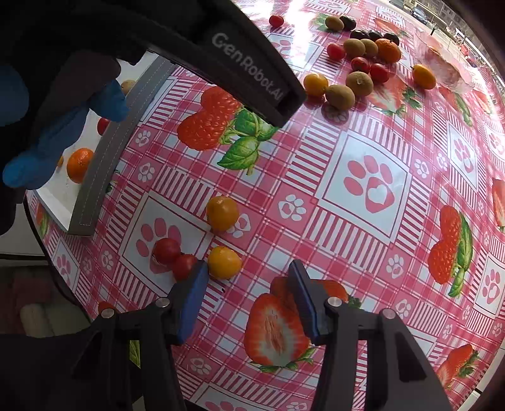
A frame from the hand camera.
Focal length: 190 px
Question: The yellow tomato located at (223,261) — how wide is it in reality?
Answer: Somewhere near 2.2cm.

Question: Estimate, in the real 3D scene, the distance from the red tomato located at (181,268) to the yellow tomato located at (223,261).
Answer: ~3.2cm

